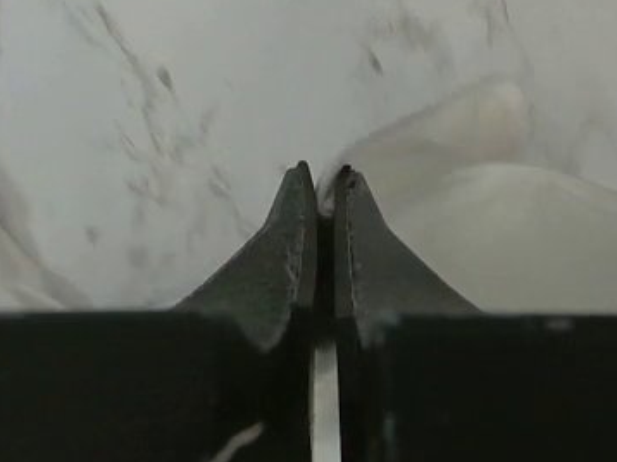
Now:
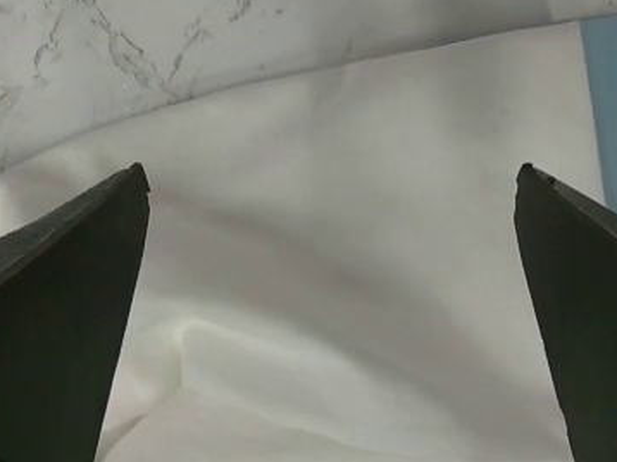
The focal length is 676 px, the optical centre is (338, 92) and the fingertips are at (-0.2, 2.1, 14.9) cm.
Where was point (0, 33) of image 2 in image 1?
[169, 219]
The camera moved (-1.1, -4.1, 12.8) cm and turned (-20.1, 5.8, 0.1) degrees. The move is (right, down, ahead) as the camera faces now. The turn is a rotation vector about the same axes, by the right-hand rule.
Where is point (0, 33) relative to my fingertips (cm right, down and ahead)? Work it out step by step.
In image 1: (169, 219)
Lens distortion: small
Without the rotation = (169, 219) rotated by (20.1, -5.8, -0.1) degrees = (94, -20)
Disparity in x = 94 - 0 = 94 px
Pixels from centre = 94 - 338 = -244 px
Depth = (focal length · move right - pixels from centre · move ahead) / disparity = (676 · (-1.1) - (-244) · 12.8) / 94 = (-743.6 - (-3123.2)) / 94 = 2379.6 / 94 = 25.3 cm
Right of the camera = (x - centre x) · depth / focal length = (0 - 338) · 25.3 / 676 = -12.6 cm
Down from the camera = (y - centre y) · depth / focal length = (33 - 92) · 25.3 / 676 = -2.2 cm
Offset = (right, down, depth) - fingertips = (-12.6, -2.2, 25.3) - (-0.2, 2.1, 14.9) = (-12.4, -4.3, 10.4) cm
Between the fingers? no
